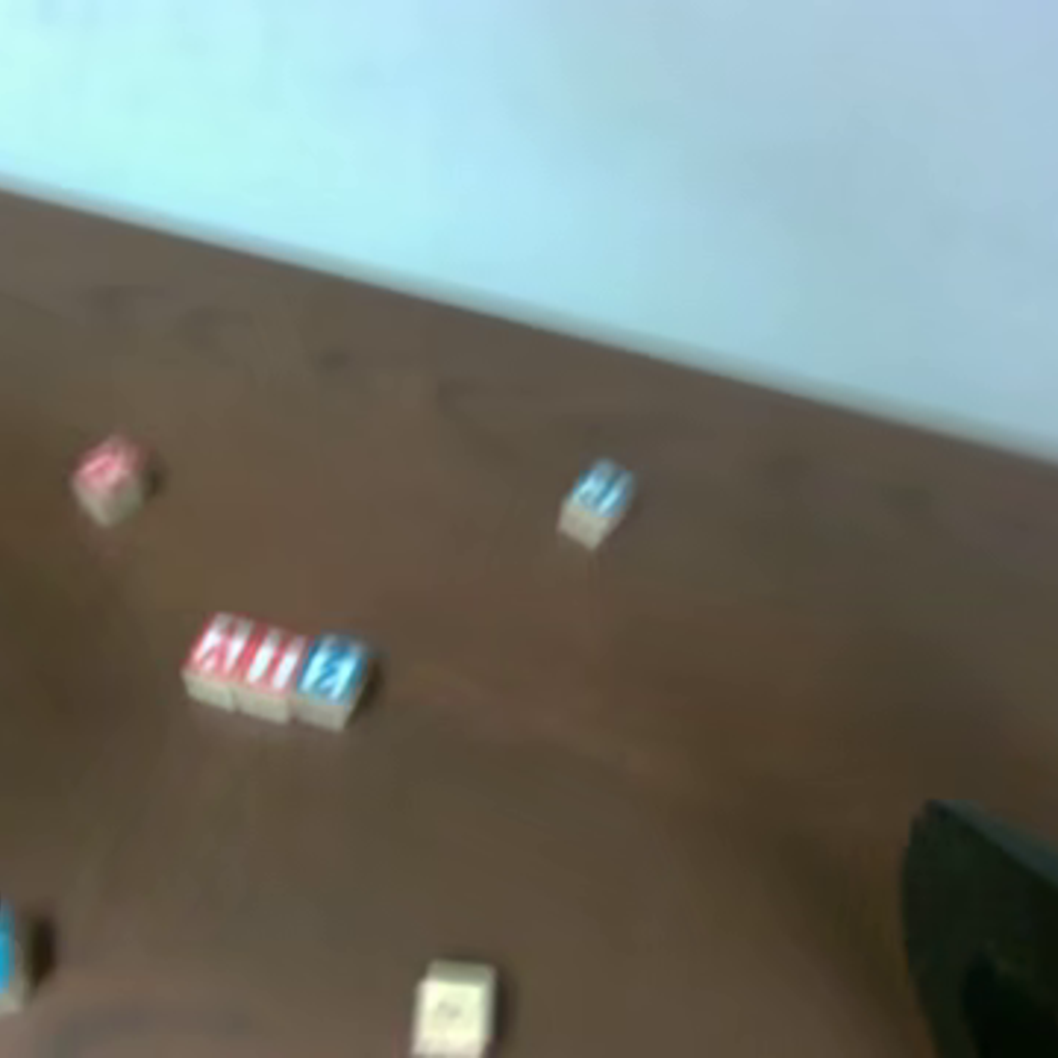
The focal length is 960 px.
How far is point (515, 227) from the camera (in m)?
0.744
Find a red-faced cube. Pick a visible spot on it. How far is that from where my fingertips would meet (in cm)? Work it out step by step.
Where the fingertips would meet: pixel (427, 875), depth ≈ 9.5 cm
Red-faced cube: pixel (116, 468), depth ≈ 60.2 cm
Forward = object depth − fingertip depth = 60.2 − 9.5 = 50.7 cm
Right of the fingertips ≈ -19.8 cm
Down from the fingertips ≈ -7.0 cm
Distance = √(forward² + right² + down²) = √(50.7² + (-19.8)² + (-7.0)²) = 54.9 cm
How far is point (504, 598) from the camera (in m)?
0.588
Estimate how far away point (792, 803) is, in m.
0.508
